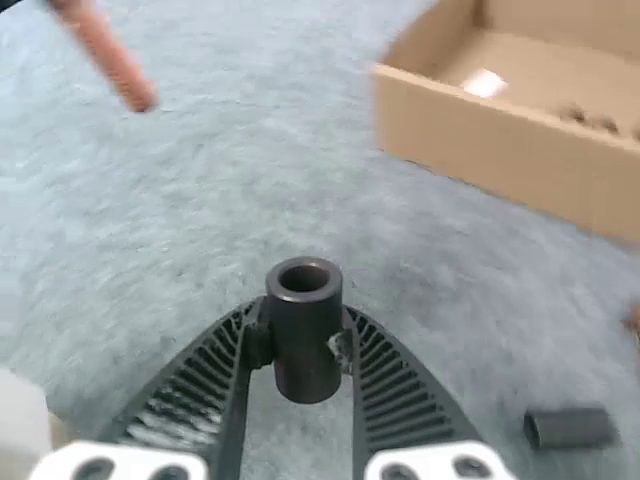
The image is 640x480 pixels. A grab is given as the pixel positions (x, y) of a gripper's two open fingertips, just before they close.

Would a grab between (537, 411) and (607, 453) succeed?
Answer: No

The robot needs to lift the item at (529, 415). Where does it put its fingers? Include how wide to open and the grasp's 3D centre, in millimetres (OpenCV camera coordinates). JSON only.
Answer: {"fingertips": [[553, 391], [579, 477]], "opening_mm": 38, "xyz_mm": [111, 90, 212]}

